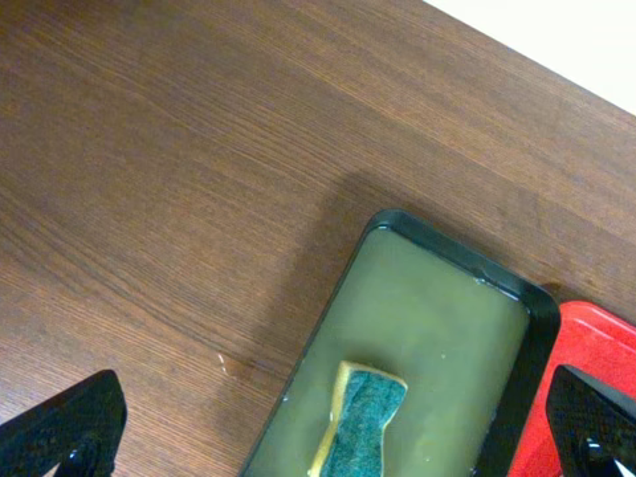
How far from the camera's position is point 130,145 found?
0.389 meters

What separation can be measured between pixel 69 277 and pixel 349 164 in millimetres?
258

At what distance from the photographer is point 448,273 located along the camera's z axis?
15.45 inches

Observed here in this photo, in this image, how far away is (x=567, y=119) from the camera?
45.3cm

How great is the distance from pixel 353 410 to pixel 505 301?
0.175 m

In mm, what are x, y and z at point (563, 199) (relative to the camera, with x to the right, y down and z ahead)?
(255, -41, 432)

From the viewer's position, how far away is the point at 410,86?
43.7 cm

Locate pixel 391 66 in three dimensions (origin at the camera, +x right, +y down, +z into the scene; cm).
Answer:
(7.6, -17.7, 44.0)

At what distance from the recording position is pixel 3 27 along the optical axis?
0.398 metres

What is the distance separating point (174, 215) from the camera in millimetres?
379

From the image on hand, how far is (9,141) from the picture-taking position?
14.83 inches

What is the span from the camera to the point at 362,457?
32.7 cm

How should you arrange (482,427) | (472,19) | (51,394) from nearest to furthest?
(51,394)
(482,427)
(472,19)

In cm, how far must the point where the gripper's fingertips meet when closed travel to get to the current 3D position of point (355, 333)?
28.2

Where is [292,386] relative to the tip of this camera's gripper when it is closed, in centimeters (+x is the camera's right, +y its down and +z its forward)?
(-2.5, 8.8, 26.1)

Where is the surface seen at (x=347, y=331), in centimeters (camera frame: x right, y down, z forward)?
(2.6, 8.1, 37.1)

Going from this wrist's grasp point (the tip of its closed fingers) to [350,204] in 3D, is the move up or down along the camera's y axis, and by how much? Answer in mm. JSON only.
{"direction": "up", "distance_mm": 65}

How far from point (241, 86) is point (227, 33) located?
5.9cm

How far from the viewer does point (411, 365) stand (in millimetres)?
371

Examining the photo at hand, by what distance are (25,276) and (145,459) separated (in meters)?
0.174

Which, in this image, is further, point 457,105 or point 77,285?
point 457,105

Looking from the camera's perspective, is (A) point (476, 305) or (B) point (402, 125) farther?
(B) point (402, 125)

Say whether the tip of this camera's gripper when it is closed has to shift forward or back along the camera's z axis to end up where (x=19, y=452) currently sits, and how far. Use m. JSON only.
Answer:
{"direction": "back", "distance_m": 0.028}

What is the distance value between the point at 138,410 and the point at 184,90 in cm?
28.0

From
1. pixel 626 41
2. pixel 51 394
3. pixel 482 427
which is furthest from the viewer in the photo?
pixel 626 41

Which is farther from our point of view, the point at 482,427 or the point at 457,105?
the point at 457,105

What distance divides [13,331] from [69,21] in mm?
281
